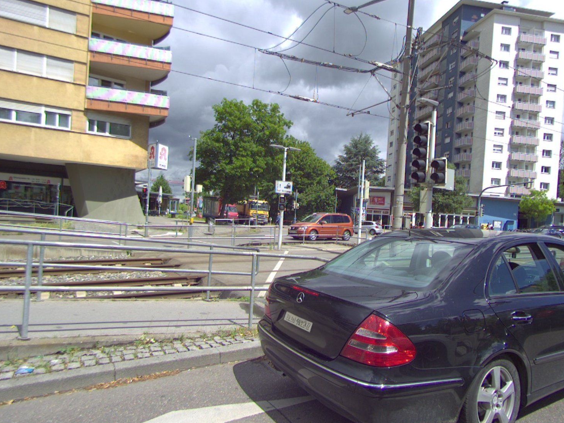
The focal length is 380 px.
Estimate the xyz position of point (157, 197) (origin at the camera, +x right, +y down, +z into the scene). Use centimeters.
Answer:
(-1622, -167, 4908)

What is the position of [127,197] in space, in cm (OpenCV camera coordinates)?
(-1024, -91, 2508)

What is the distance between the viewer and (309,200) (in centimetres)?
6142

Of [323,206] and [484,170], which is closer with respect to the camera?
[323,206]

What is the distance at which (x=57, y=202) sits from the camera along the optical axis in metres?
26.0

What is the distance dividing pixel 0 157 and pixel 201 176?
44.6 ft

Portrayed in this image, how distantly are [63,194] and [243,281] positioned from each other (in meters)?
23.7

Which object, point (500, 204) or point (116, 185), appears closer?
point (116, 185)

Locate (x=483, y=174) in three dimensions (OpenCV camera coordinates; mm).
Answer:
(34567, -5990, 65092)

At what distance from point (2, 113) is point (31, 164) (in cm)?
451

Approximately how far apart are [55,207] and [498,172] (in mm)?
67199

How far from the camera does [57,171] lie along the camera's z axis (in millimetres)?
25898

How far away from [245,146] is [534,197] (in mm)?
36949

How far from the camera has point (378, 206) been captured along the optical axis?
6020 cm

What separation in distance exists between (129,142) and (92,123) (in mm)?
2316

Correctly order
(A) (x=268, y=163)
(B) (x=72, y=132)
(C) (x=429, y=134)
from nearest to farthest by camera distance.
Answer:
(C) (x=429, y=134) < (B) (x=72, y=132) < (A) (x=268, y=163)

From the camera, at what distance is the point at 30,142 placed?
2186 centimetres

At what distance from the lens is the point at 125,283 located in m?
8.15

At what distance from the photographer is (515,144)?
219 feet

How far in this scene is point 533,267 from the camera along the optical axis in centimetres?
324

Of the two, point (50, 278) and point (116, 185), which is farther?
point (116, 185)

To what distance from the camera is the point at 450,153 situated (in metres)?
71.8

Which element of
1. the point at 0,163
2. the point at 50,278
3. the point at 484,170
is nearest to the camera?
the point at 50,278
